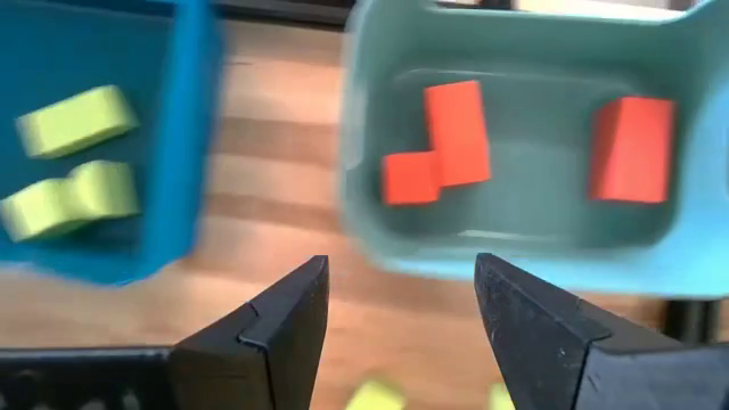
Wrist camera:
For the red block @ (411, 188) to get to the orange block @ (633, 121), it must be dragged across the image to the right.
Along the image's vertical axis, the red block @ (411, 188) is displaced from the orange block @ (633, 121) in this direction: down.
